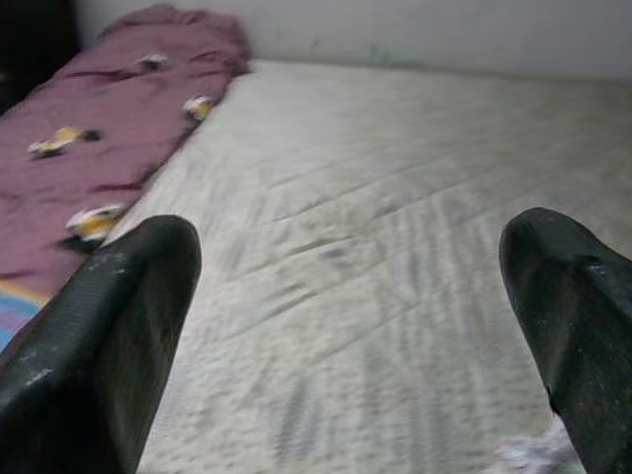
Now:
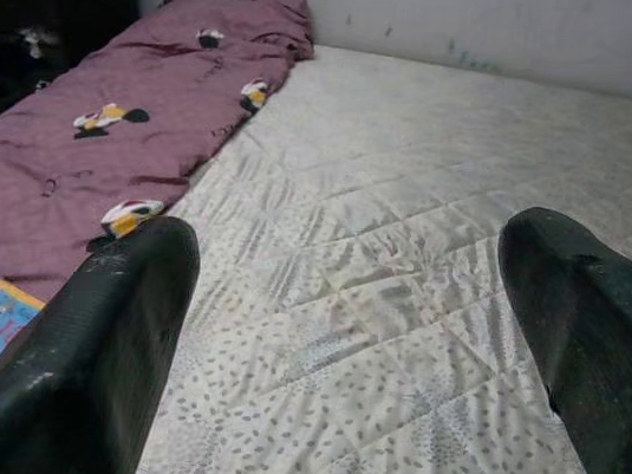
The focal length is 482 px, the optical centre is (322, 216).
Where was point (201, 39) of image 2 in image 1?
[142, 64]
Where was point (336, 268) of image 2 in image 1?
[278, 242]
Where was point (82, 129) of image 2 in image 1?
[37, 152]
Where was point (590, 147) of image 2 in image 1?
[497, 124]
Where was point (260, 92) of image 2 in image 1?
[202, 106]
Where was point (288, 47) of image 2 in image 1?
[225, 64]
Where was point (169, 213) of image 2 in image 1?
[128, 213]
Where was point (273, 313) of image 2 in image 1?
[226, 282]
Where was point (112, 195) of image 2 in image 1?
[74, 203]
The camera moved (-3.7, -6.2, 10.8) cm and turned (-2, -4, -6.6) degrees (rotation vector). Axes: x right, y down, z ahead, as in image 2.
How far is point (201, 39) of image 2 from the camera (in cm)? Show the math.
In image 1: (142, 64)
Lens distortion: small
With the camera's turn undone = (142, 64) rotated by (2, 4, 6.6) degrees = (197, 31)
Shift in y = 31 - 39 = -8 px, too small to triangulate
Estimated depth: about 116.2 cm
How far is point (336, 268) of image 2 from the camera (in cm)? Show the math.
In image 1: (278, 242)
Lens distortion: small
With the camera's turn undone = (278, 242) rotated by (2, 4, 6.6) degrees = (310, 222)
Shift in y = 222 - 268 = -46 px
Pixels from centre = 222 - 216 = 6 px
Depth = (focal length * move down - pixels from centre * move ahead) / shift = (482 * (-6.2) - 6 * 10.8) / (-46) = (-2988.4 - 64.8) / (-46) = -3053.2 / (-46) = 66.4 cm
